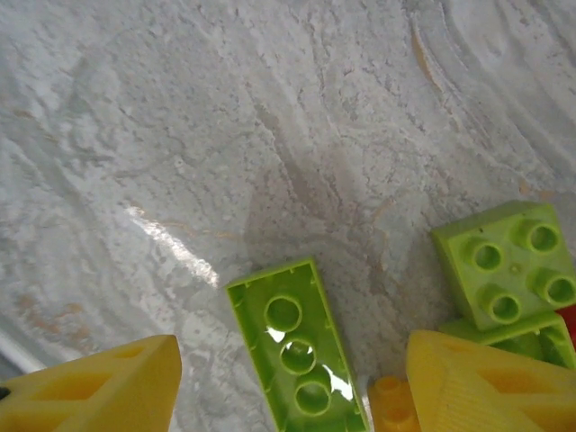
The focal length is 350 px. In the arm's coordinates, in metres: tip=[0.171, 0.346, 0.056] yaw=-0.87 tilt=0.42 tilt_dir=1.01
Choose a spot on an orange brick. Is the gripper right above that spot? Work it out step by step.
Orange brick: pixel (389, 405)
Going straight down, the gripper lands at: (303, 315)
Offset right in the image ≈ 0.028 m
Offset up in the image ≈ -0.029 m
Image right, in the arm's axes = (cos(yaw), sin(yaw)) = (cos(-0.87), sin(-0.87)) = (0.645, -0.764)
Image up, in the arm's axes = (-sin(yaw), cos(yaw)) = (0.764, 0.645)
Move = offset right × image right + offset up × image up = 0.028 × (0.645, -0.764) + (-0.029) × (0.764, 0.645) = (-0.004, -0.040) m
Target = tip + move = (0.171, 0.346) + (-0.004, -0.040) = (0.167, 0.306) m
Length of the move = √((-0.004)² + (-0.040)²) = 0.040 m
Lined up (within 0.02 m)? 0.040 ≥ 0.02, so no
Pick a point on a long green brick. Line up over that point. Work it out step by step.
Long green brick: pixel (306, 378)
Going straight down, the gripper lands at: (303, 315)
Offset right in the image ≈ 0.001 m
Offset up in the image ≈ -0.023 m
Image right, in the arm's axes = (cos(yaw), sin(yaw)) = (cos(-0.87), sin(-0.87)) = (0.645, -0.764)
Image up, in the arm's axes = (-sin(yaw), cos(yaw)) = (0.764, 0.645)
Move = offset right × image right + offset up × image up = 0.001 × (0.645, -0.764) + (-0.023) × (0.764, 0.645) = (-0.017, -0.016) m
Target = tip + move = (0.171, 0.346) + (-0.017, -0.016) = (0.154, 0.330) m
Length of the move = √((-0.017)² + (-0.016)²) = 0.023 m
Lined up before moving (within 0.02 m)? 0.023 ≥ 0.02, so no
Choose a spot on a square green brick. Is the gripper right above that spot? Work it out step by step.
Square green brick: pixel (504, 265)
Going straight down, the gripper lands at: (303, 315)
Offset right in the image ≈ 0.062 m
Offset up in the image ≈ 0.019 m
Image right, in the arm's axes = (cos(yaw), sin(yaw)) = (cos(-0.87), sin(-0.87)) = (0.645, -0.764)
Image up, in the arm's axes = (-sin(yaw), cos(yaw)) = (0.764, 0.645)
Move = offset right × image right + offset up × image up = 0.062 × (0.645, -0.764) + 0.019 × (0.764, 0.645) = (0.055, -0.035) m
Target = tip + move = (0.171, 0.346) + (0.055, -0.035) = (0.226, 0.311) m
Length of the move = √(0.055² + (-0.035)²) = 0.065 m
Lined up (within 0.02 m)? 0.065 ≥ 0.02, so no
